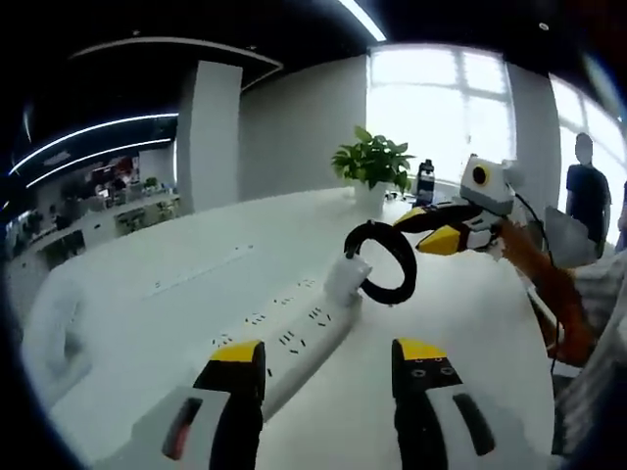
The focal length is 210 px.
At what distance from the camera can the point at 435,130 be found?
5.741 ft

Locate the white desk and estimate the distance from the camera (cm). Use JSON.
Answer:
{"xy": [176, 284], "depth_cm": 29.0}

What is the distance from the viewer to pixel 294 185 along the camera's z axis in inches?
110.26

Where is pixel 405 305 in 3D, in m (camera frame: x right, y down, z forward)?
(0.118, 0.085, 0.271)

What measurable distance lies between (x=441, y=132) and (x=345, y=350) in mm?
2376

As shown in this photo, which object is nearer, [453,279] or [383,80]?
[453,279]

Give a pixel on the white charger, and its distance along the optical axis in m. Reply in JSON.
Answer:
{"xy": [345, 278], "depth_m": 0.215}

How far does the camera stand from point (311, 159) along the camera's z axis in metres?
2.53

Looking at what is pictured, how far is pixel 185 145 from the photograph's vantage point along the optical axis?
2.11 m

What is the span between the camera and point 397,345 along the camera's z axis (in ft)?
0.33

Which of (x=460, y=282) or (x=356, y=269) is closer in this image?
(x=356, y=269)

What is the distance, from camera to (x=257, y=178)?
123.13 inches

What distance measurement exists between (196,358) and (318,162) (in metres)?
2.62

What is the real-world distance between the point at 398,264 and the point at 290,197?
875 millimetres

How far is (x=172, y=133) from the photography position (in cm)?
348.6

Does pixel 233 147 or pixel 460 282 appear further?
pixel 233 147

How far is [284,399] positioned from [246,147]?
3637mm

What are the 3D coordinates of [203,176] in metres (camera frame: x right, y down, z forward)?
(-1.604, -0.926, 2.349)

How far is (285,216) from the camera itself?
70.9 cm
